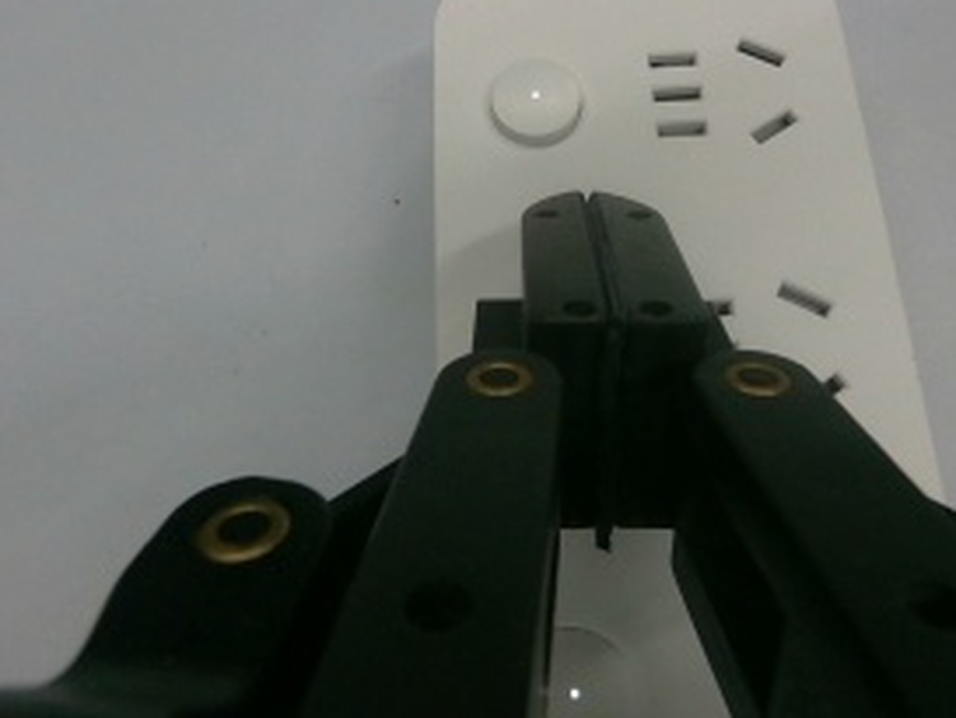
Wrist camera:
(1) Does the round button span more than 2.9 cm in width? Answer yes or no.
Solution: no
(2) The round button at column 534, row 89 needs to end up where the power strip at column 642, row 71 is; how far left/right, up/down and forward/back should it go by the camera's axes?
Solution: 1.8 cm right, 0.4 cm up, 0.2 cm forward
